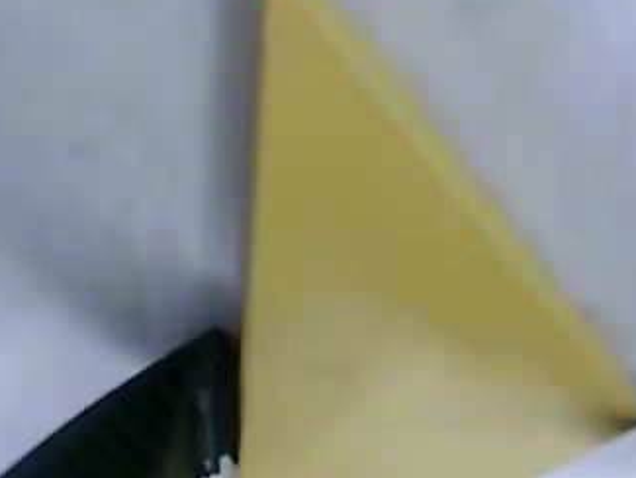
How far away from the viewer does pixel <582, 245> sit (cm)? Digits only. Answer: 11.7
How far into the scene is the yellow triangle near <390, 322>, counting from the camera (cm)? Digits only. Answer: 12.2
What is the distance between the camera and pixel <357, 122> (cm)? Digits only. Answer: 11.1
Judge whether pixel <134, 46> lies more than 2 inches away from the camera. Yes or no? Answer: Yes.
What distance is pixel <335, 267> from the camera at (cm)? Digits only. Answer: 11.9
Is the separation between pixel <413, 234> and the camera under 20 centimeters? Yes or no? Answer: Yes.
